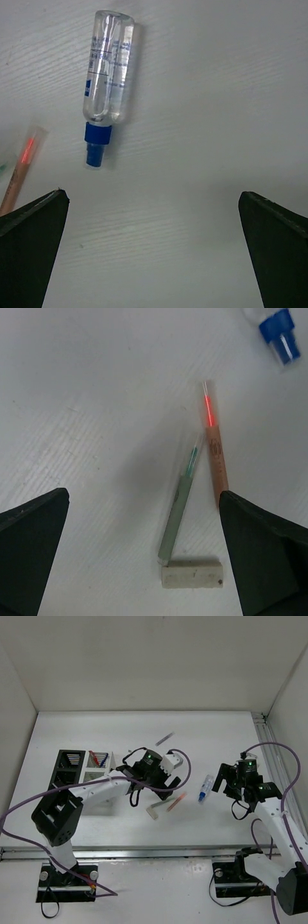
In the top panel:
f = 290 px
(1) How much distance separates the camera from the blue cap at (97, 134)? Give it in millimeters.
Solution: Roughly 247 millimeters from the viewpoint.
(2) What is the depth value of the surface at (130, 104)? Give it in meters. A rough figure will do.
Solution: About 0.26 meters.
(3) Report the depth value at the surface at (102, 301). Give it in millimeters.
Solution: About 308 millimeters from the camera.
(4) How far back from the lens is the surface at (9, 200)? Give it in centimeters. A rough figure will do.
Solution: Somewhere near 30 centimeters.
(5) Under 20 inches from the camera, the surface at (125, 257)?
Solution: Yep.
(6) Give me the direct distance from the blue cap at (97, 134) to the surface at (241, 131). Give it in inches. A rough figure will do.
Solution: Estimated: 5 inches.
